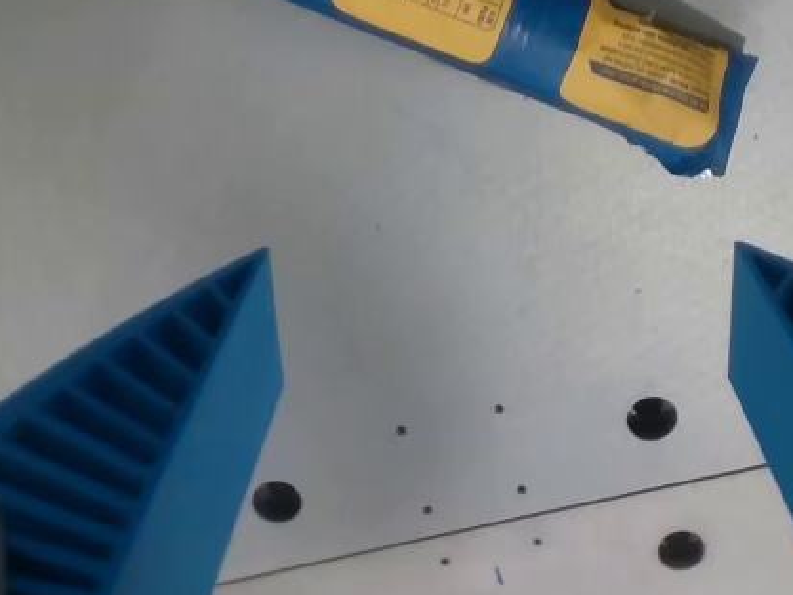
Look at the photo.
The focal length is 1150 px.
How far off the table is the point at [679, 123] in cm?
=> It's 2.7 cm up.
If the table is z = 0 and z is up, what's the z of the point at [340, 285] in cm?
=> It's 0.0 cm up.
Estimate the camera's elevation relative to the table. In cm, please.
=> It's 34.6 cm up.
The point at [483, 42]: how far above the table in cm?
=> Its height is 2.7 cm.
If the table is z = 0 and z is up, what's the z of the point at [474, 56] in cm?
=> It's 2.4 cm up.
